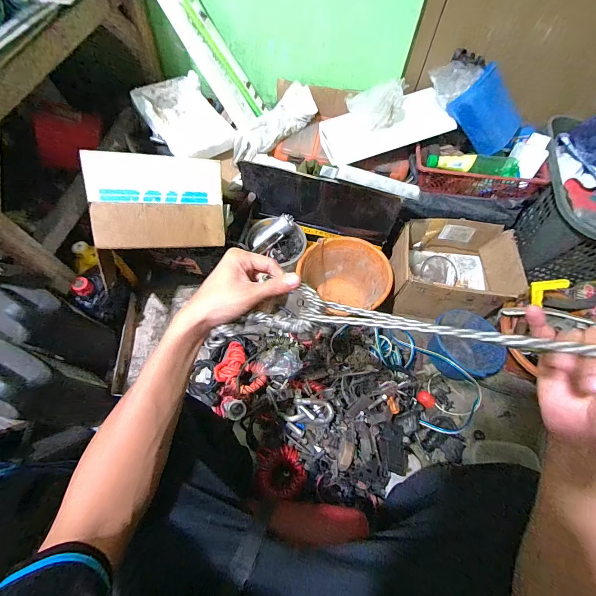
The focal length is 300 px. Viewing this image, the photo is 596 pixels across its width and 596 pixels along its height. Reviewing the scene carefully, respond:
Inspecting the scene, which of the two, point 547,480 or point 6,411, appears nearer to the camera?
point 547,480

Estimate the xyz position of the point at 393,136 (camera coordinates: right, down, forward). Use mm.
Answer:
(253, -425, 801)

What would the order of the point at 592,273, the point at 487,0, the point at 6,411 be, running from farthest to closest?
1. the point at 592,273
2. the point at 487,0
3. the point at 6,411

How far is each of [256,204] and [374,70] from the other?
48.1 cm

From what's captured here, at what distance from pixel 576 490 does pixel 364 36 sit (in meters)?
0.98

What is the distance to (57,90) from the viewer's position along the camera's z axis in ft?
2.76

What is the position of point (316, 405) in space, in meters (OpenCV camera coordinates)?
(0.041, 0.242, 0.680)

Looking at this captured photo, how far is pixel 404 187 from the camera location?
2.288 ft

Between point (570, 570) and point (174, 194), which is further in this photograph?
point (174, 194)

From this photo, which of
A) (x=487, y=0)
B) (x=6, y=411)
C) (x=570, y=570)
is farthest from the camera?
(x=487, y=0)

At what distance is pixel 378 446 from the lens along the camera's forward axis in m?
0.67

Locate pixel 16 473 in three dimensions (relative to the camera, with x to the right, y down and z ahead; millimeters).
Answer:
(-524, 326, 566)

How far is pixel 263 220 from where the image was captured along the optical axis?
0.90 m

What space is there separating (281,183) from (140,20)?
571mm

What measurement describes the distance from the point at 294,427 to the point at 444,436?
409 millimetres

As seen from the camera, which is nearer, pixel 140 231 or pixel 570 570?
pixel 570 570

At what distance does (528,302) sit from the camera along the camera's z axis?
796 mm

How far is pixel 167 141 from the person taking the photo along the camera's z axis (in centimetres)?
83.8

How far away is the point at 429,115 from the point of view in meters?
0.83

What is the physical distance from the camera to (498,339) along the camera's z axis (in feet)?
0.77

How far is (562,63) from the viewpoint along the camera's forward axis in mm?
767

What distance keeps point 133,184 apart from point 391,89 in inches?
24.90

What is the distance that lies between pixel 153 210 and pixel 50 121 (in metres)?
0.44
